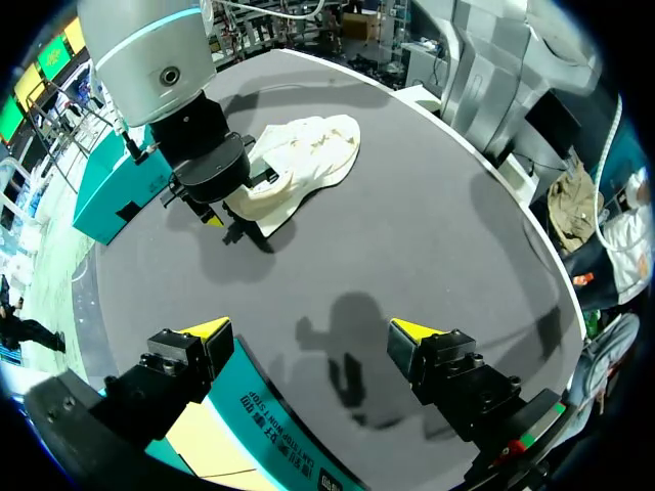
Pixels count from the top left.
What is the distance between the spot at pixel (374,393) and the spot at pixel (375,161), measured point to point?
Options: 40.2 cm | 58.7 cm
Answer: 40.2 cm
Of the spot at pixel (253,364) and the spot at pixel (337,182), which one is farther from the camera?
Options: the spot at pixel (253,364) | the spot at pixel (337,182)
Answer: the spot at pixel (337,182)
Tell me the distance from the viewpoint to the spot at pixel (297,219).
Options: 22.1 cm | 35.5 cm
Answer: 35.5 cm
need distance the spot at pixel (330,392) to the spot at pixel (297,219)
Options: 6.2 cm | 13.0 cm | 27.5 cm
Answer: 27.5 cm
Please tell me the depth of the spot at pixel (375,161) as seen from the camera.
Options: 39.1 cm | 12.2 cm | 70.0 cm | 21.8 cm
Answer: 39.1 cm
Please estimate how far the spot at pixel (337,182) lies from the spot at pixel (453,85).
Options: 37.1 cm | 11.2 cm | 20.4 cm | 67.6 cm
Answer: 67.6 cm
